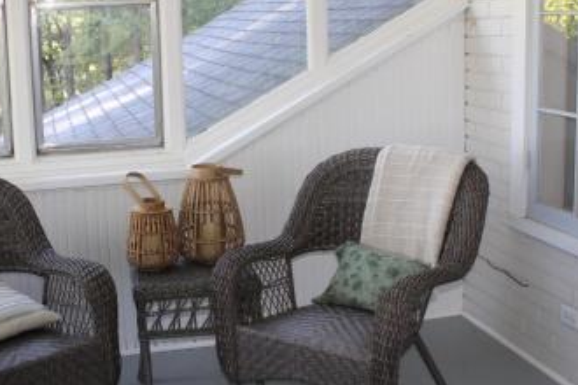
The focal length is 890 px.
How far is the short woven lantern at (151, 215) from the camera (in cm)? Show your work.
Edge pixels: (139, 172), (143, 271)
Real size ≈ 37.2 cm
Size in pixels = √((143 − 139)² + (271 − 172)²) = 99 px
Distance from the camera = focal length × real size ÷ size in pixels = 890 × 37.2 ÷ 99 = 334.4 cm
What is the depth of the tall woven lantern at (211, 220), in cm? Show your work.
Edge pixels: (207, 163), (211, 265)
Real size ≈ 39.1 cm
Size in pixels = √((211 − 207)² + (265 − 163)²) = 102 px
Distance from the camera = focal length × real size ÷ size in pixels = 890 × 39.1 ÷ 102 = 341.2 cm
